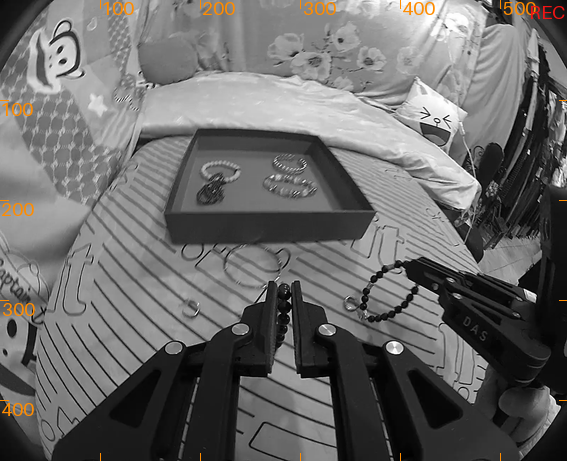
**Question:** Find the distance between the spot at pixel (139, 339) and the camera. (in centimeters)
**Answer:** It's roughly 14.6 cm from the lens.

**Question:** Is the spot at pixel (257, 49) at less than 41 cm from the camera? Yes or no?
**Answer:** no

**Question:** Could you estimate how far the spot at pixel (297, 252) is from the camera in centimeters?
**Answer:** Somewhere near 25.1 cm.

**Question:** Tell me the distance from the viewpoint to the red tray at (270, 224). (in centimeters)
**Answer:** About 22.6 cm.

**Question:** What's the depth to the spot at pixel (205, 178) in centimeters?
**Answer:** Maybe 31.7 cm.

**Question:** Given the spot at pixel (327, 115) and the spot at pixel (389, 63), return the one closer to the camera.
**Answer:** the spot at pixel (327, 115)

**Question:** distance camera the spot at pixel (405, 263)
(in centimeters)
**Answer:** 17.1 cm, roughly.

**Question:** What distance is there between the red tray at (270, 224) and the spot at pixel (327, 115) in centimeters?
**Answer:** Straight line: 54.6 cm.

